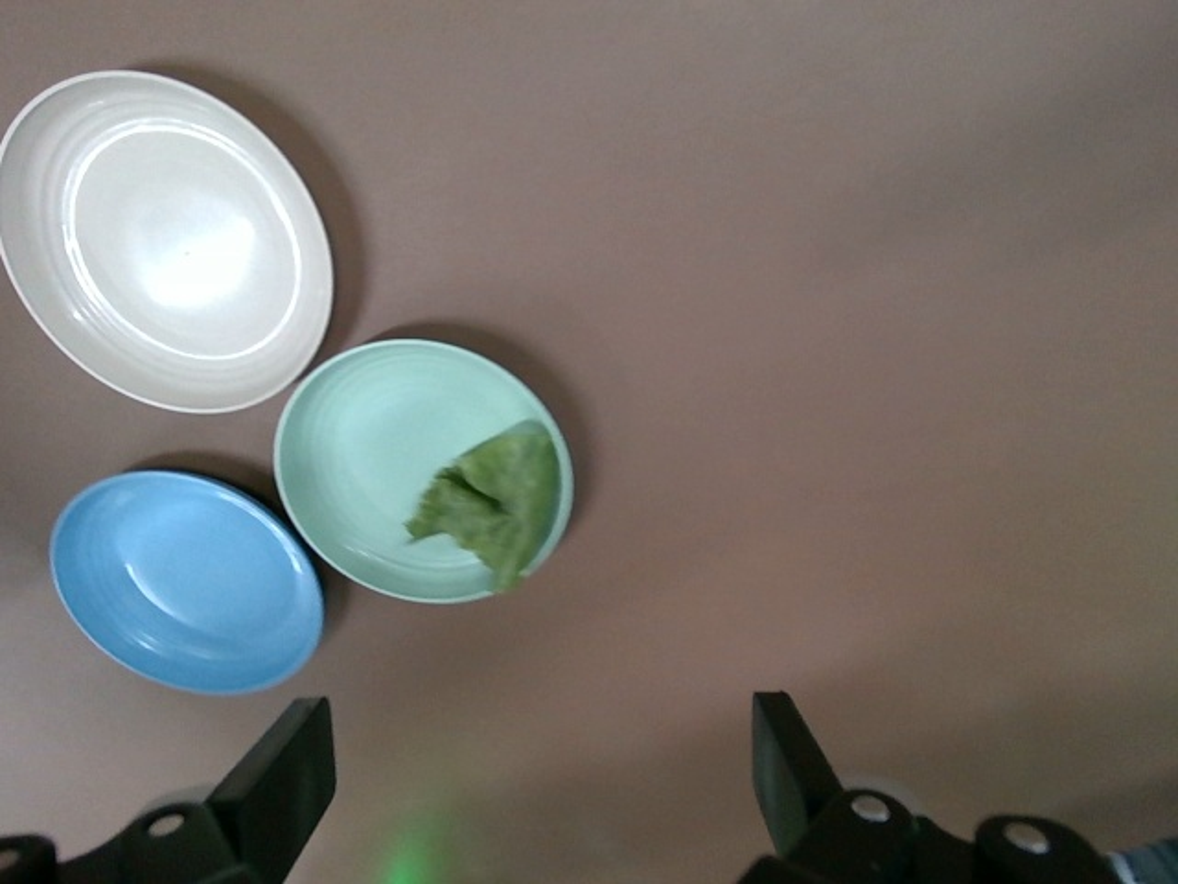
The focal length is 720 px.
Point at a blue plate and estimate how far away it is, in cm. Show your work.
Position in the image: (181, 575)
Edge pixels: (59, 518), (315, 646)
Span in pixels = √((315 − 59)² + (646 − 518)²) = 286 px
Physical span ≈ 20.2 cm
Distance = focal length × physical span / span in pixels = 720 × 20.2 / 286 = 50.9 cm
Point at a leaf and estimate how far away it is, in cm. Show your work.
Position in the image: (492, 498)
Edge pixels: (451, 464), (548, 526)
Span in pixels = √((548 − 451)² + (526 − 464)²) = 115 px
Physical span ≈ 7.9 cm
Distance = focal length × physical span / span in pixels = 720 × 7.9 / 115 = 49.5 cm
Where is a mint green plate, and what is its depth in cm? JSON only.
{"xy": [391, 409], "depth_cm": 47.6}
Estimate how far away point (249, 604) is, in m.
0.550
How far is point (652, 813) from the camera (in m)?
0.640
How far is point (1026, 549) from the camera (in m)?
0.508
